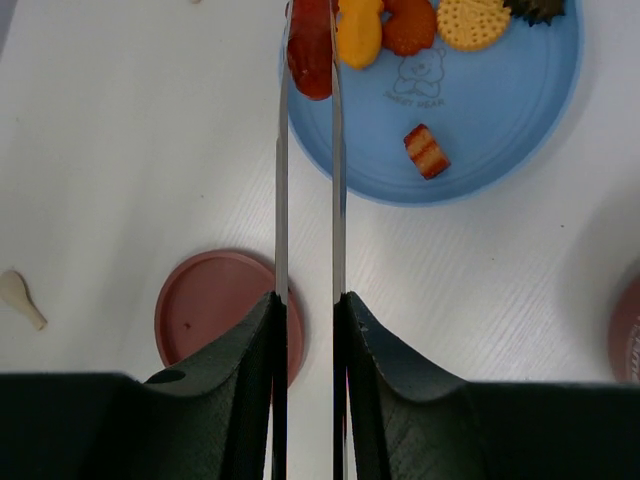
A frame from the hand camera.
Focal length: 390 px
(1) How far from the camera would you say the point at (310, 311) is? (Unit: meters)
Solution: Estimated at 0.329 m.
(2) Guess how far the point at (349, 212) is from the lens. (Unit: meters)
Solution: 0.312 m or so.
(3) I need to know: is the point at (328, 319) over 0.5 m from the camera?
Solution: No
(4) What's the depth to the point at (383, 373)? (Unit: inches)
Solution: Roughly 3.0 in.
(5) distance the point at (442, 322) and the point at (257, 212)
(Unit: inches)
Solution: Looks like 6.9 in.
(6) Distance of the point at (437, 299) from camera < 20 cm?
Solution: No
